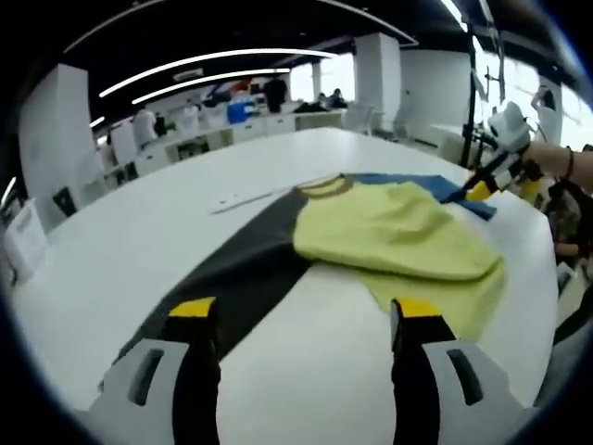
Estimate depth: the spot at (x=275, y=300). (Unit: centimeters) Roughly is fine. 18
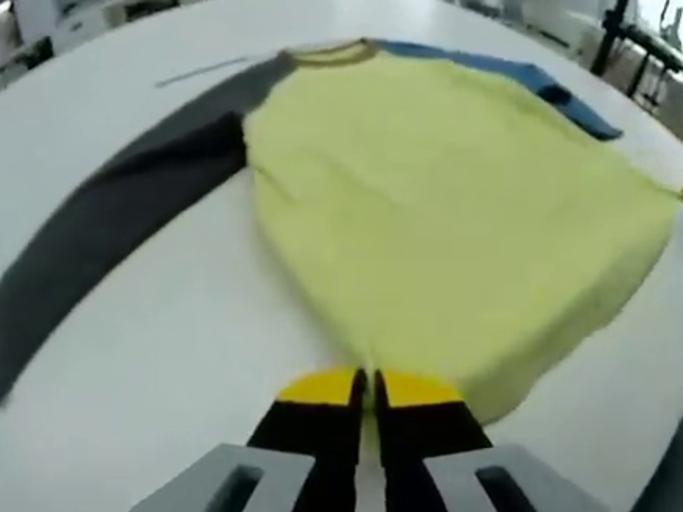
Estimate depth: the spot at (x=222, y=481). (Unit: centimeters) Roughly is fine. 6
